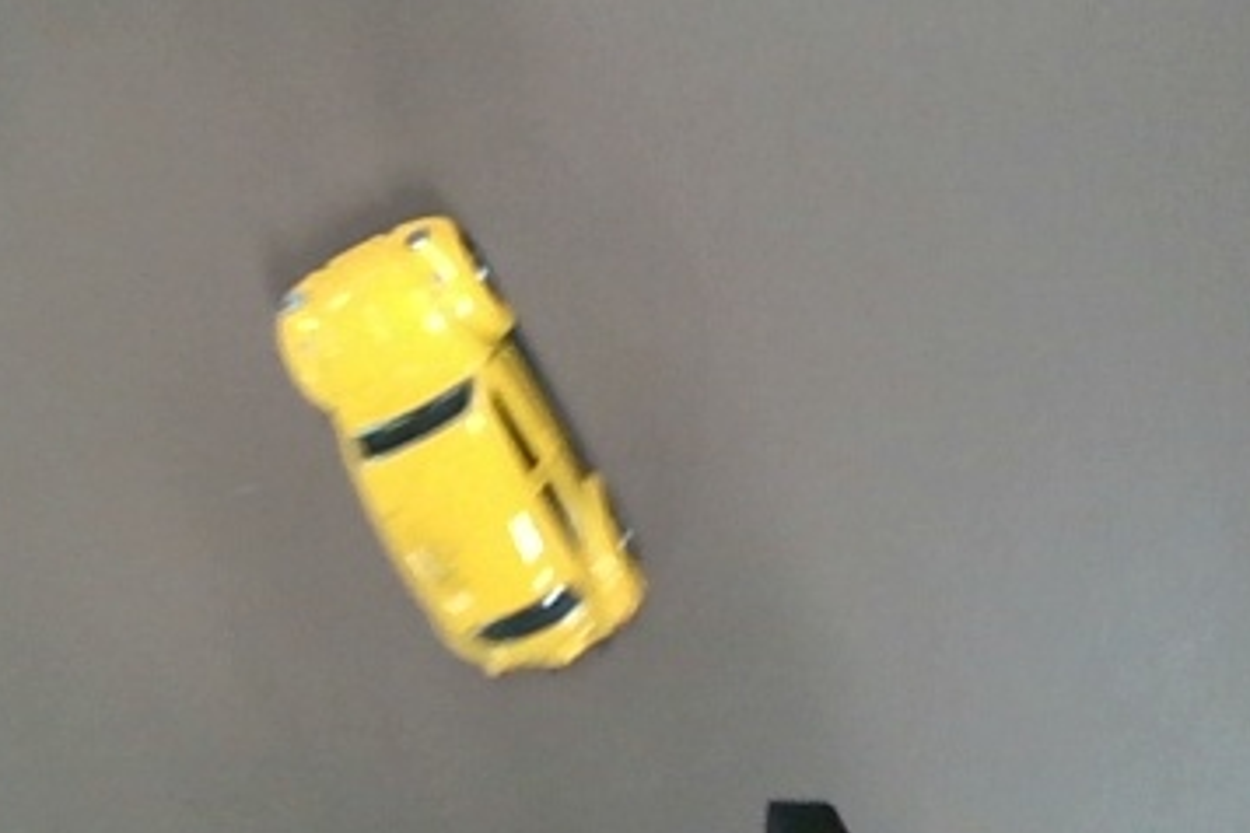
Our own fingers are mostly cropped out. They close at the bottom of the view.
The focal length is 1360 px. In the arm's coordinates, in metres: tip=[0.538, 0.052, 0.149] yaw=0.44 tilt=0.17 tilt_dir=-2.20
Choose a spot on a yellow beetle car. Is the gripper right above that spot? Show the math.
Yellow beetle car: pixel (502, 530)
Where the gripper would land: (492, 516)
Gap right in the picture ≈ 0.002 m
Gap up in the picture ≈ -0.003 m
Picture right, in the arm's axes = (cos(yaw), sin(yaw)) = (cos(0.44), sin(0.44)) = (0.905, 0.426)
Picture up, in the arm's axes = (-sin(yaw), cos(yaw)) = (-0.426, 0.905)
Move = gap right * picture right + gap up * picture up = 0.002 * (0.905, 0.426) + (-0.003) * (-0.426, 0.905) = (0.003, -0.002) m
Target = tip + move = (0.538, 0.052) + (0.003, -0.002) = (0.541, 0.050) m
Length of the move = sqrt(0.003^2 + (-0.002)^2) = 0.004 m
Lined up (within 0.02 m)? 0.004 < 0.02, so yes
